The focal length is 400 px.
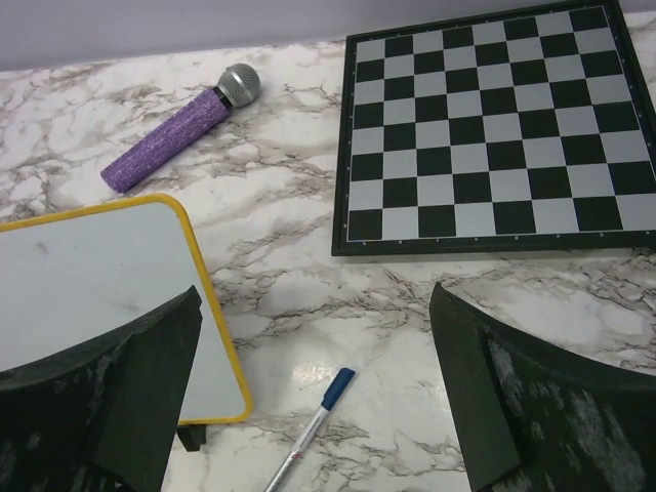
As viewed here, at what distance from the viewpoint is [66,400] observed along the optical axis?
74 millimetres

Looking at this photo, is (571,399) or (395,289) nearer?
(571,399)

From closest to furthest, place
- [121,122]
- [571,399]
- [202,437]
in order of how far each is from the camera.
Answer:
[571,399] < [202,437] < [121,122]

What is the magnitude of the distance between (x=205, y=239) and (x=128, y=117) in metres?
0.27

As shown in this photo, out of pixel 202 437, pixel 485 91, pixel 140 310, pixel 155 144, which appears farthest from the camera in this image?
pixel 155 144

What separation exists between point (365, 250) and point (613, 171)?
0.803 ft

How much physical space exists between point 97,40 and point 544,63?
26.17 inches

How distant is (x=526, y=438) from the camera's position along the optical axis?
7.7 cm

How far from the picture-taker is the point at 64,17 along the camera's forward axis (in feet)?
2.02

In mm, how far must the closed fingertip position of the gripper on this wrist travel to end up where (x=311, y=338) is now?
260

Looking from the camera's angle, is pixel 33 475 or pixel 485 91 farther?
pixel 485 91

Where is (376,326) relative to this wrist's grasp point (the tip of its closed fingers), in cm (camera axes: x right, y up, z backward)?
(5.0, -5.6, -24.0)

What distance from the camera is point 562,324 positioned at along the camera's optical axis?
0.35 m

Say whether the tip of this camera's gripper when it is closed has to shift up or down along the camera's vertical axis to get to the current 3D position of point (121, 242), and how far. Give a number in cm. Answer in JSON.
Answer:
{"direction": "up", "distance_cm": 2.4}

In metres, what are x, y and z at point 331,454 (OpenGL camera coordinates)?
(0.001, -0.182, -0.353)

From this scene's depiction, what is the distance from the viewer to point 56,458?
0.235 ft

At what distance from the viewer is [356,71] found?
19.73 inches

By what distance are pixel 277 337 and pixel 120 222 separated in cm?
18.5

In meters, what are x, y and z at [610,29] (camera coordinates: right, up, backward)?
(0.308, 0.242, -0.439)

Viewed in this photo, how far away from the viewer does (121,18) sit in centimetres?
60.0

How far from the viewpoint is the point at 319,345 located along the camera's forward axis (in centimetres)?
39.4

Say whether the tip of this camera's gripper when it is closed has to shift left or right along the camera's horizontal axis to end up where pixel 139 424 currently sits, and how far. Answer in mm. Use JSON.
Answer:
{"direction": "left", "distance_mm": 43}

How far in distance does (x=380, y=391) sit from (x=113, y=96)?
1.956 feet

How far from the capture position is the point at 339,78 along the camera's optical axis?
0.53 metres

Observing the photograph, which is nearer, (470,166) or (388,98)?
(470,166)

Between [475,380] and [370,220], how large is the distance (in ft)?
1.03

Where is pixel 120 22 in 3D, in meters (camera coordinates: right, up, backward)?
(-0.321, 0.345, -0.607)
